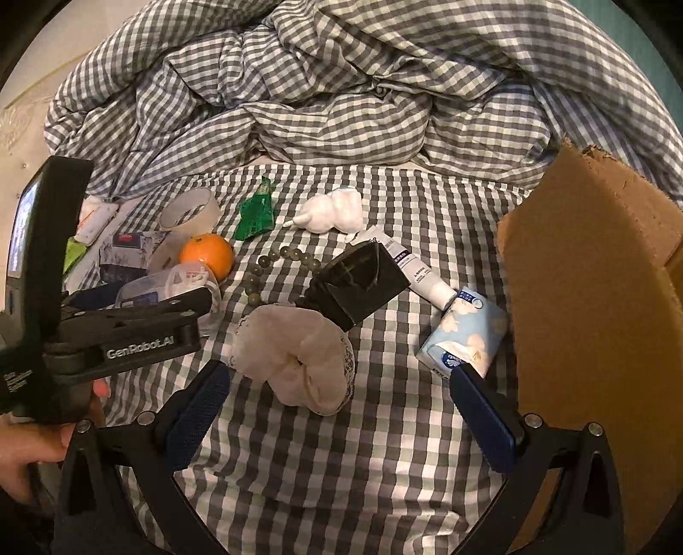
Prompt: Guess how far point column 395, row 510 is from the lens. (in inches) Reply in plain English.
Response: Depth: 4.8 inches.

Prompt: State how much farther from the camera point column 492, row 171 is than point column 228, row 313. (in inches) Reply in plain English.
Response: Point column 492, row 171 is farther by 2.5 inches.

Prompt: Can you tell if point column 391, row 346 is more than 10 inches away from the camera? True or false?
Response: false

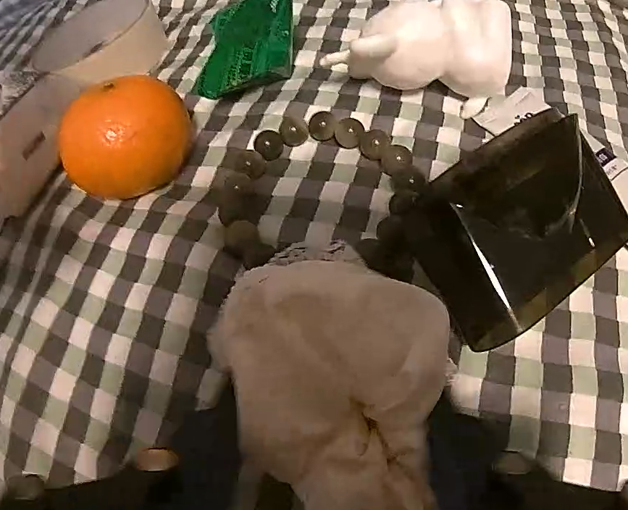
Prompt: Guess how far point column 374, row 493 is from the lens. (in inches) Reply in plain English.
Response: Depth: 3.5 inches.

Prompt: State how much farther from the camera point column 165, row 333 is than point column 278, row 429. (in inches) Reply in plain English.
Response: Point column 165, row 333 is farther by 1.8 inches.

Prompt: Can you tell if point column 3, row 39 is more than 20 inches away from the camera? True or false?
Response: false

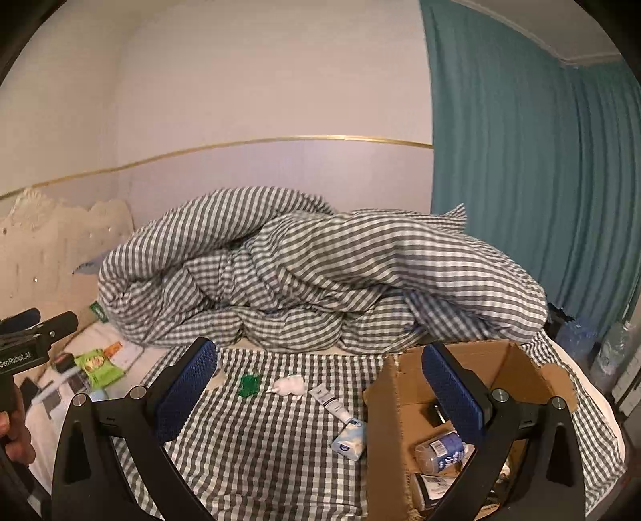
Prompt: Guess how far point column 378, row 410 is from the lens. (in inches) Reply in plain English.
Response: Depth: 12.7 inches.

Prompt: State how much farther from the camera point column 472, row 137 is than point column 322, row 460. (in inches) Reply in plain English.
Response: Point column 472, row 137 is farther by 33.7 inches.

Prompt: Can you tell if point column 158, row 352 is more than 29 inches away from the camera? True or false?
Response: false

